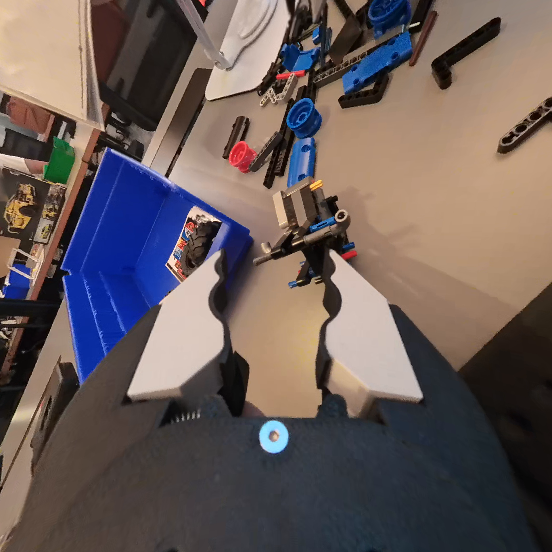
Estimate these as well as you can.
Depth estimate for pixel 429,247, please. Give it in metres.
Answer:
Roughly 0.155 meters from the viewpoint.
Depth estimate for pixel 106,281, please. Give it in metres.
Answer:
Roughly 0.385 meters from the viewpoint.
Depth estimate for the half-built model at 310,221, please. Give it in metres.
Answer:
Roughly 0.156 meters from the viewpoint.
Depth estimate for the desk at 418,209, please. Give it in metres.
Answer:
Roughly 0.164 meters from the viewpoint.
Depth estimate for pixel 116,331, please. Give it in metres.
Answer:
Roughly 0.296 meters from the viewpoint.
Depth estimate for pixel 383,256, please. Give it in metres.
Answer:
Roughly 0.172 meters from the viewpoint.
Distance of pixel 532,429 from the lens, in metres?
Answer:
Around 0.102 meters.
